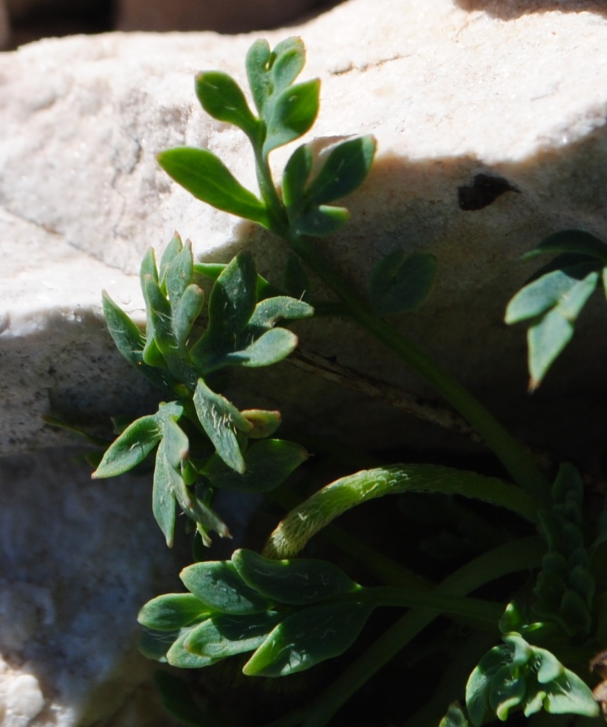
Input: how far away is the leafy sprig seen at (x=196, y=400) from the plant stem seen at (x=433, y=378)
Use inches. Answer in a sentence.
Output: The distance is about 1 in.
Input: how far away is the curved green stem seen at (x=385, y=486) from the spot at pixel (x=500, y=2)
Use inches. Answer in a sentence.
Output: The distance is about 2 in.
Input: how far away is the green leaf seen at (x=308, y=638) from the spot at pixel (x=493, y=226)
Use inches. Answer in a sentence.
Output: The distance is about 2 in.
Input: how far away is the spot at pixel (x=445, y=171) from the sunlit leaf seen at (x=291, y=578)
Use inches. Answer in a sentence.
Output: The distance is about 2 in.
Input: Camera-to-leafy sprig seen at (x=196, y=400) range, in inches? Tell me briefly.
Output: 5 in or so.
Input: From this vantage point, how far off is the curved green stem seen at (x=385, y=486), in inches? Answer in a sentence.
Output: The depth is 5 in.
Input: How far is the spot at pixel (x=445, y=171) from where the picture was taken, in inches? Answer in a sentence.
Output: The camera is 5 in from the spot at pixel (x=445, y=171).
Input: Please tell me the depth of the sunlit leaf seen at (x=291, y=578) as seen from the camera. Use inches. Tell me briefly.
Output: Roughly 5 in from the viewpoint.
